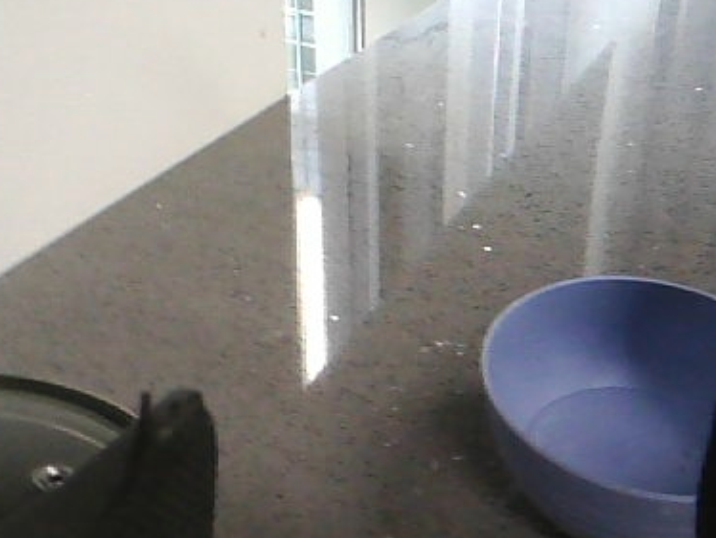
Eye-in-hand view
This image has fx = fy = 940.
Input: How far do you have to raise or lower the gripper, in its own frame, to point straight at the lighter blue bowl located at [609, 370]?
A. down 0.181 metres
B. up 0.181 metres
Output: A. down 0.181 metres
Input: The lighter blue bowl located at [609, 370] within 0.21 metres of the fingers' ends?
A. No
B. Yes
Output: A. No
